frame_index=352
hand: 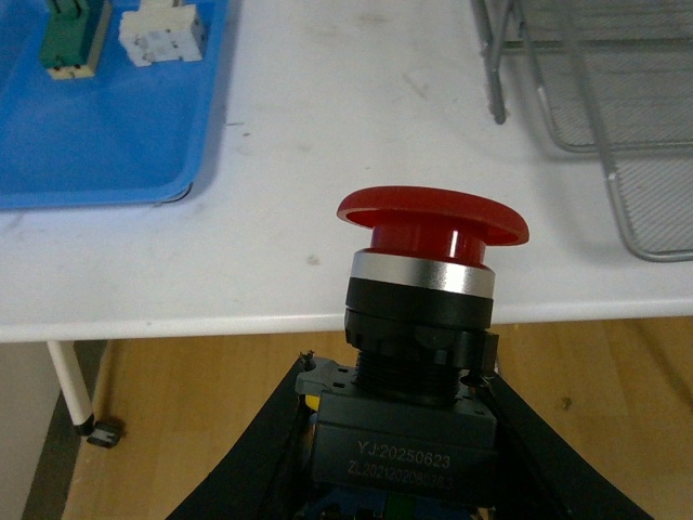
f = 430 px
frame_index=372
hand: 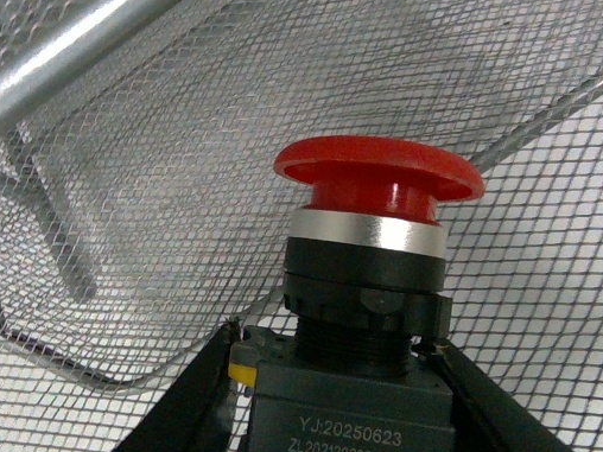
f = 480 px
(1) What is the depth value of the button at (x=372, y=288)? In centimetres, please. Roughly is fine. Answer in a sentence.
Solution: The distance from the camera to the button at (x=372, y=288) comes out to 8 centimetres.
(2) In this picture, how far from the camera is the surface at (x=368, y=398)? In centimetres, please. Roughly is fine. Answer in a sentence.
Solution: The surface at (x=368, y=398) is at a depth of 7 centimetres.
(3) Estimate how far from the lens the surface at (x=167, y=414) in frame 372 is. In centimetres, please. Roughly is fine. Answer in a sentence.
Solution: Seen from the camera, the surface at (x=167, y=414) in frame 372 lies at a depth of 7 centimetres.
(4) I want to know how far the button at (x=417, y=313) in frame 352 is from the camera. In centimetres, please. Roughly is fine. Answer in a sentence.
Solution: Relative to the camera, the button at (x=417, y=313) in frame 352 sits at a depth of 8 centimetres.
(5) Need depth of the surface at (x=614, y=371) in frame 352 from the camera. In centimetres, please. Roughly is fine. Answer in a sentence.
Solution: The distance from the camera to the surface at (x=614, y=371) in frame 352 comes out to 106 centimetres.
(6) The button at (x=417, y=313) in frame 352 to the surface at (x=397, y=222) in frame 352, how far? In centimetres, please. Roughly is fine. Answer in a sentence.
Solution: Measured point to point, the button at (x=417, y=313) in frame 352 and the surface at (x=397, y=222) in frame 352 are 2 centimetres apart.
